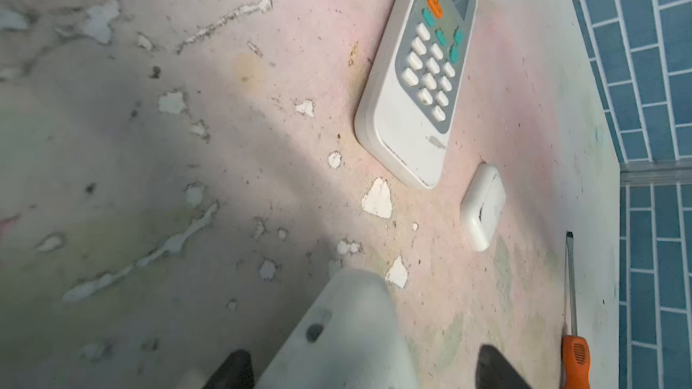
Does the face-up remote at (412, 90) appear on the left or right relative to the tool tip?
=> right
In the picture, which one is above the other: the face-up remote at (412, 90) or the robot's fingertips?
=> the face-up remote at (412, 90)
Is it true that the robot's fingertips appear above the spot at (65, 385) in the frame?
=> yes
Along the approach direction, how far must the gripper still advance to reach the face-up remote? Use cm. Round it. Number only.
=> 10
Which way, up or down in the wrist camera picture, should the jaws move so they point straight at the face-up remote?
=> up
